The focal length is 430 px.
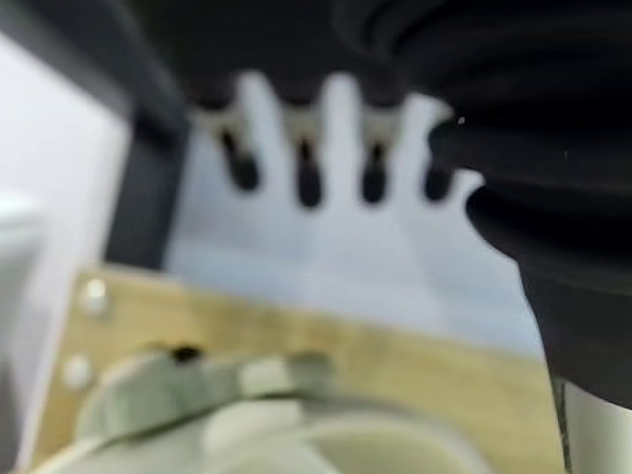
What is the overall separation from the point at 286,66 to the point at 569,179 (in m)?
0.068

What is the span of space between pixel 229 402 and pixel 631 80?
108 mm

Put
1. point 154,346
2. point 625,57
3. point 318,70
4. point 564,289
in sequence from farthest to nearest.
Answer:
point 154,346 > point 318,70 > point 564,289 > point 625,57

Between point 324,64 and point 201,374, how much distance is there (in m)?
0.083

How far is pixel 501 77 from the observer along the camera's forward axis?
6.0 cm

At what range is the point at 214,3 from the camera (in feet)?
0.280

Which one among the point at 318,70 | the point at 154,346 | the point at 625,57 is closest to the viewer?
the point at 625,57

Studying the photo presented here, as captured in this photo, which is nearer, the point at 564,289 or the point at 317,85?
the point at 564,289

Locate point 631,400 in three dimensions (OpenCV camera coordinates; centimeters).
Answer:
(5.6, 2.9, 7.0)

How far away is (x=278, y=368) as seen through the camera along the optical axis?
123 mm

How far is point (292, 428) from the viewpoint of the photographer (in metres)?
0.110

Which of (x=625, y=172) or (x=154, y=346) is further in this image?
(x=154, y=346)

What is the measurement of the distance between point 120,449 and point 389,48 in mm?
106

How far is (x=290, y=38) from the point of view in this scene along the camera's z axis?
0.092 metres

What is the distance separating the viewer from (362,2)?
68 millimetres

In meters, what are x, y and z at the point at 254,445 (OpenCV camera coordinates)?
(-0.015, 0.051, 0.105)

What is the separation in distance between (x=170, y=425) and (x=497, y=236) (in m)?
0.091

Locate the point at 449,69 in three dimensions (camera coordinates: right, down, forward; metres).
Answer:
(0.020, -0.025, 0.066)

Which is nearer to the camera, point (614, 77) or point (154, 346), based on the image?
point (614, 77)

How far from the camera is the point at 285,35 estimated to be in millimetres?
91

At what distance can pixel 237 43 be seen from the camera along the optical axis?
0.313ft

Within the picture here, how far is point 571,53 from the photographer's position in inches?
2.07

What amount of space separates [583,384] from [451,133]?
0.173 feet
